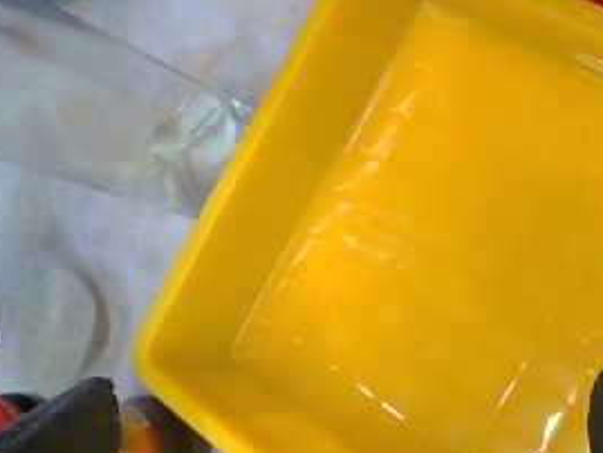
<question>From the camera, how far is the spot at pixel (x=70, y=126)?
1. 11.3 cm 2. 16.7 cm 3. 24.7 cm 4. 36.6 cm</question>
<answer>4</answer>
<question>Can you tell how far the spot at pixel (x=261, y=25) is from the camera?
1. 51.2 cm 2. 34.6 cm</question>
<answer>1</answer>
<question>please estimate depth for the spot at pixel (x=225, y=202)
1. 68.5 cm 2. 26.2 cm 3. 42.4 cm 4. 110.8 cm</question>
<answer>3</answer>
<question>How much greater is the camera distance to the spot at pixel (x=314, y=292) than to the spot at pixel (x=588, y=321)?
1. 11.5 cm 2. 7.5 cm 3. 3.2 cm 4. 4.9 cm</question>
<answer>2</answer>
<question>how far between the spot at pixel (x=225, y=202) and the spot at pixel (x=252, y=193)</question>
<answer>1.6 cm</answer>
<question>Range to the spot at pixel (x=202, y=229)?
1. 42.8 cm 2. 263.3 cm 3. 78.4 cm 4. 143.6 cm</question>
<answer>1</answer>
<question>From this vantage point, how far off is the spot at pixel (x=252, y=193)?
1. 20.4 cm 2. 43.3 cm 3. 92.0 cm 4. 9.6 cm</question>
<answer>2</answer>
